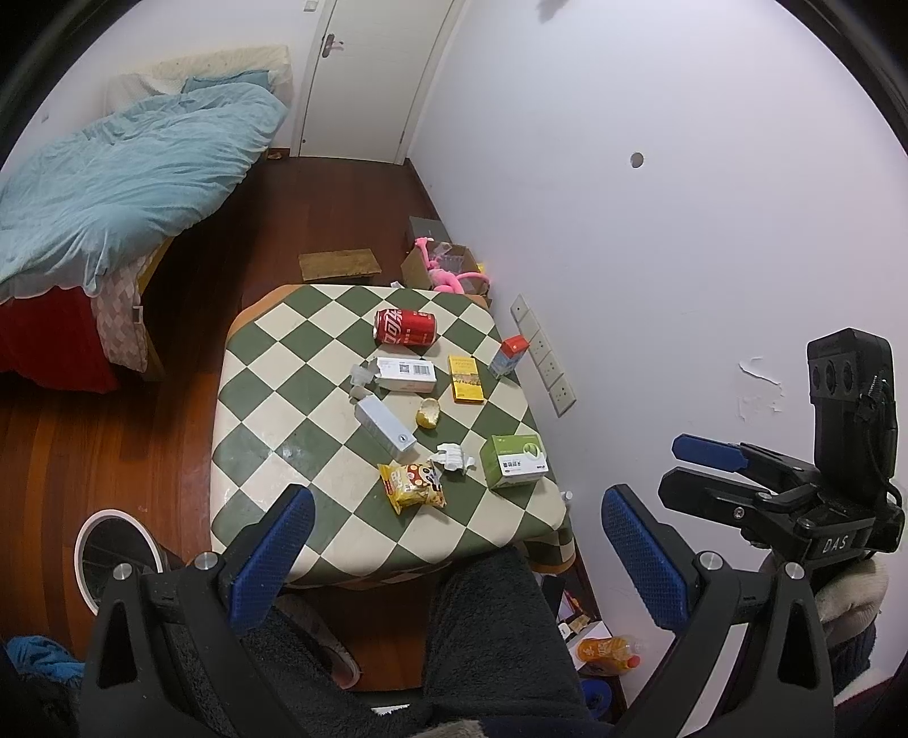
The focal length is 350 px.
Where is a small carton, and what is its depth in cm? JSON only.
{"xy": [509, 356], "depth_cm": 65.2}
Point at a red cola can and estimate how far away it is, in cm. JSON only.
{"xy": [404, 328], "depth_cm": 62.8}
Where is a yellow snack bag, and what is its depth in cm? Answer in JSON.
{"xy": [413, 483], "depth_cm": 46.4}
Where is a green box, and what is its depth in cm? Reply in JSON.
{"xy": [514, 461], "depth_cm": 53.0}
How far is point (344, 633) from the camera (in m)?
0.660
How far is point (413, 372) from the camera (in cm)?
60.0
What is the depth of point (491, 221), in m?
1.341
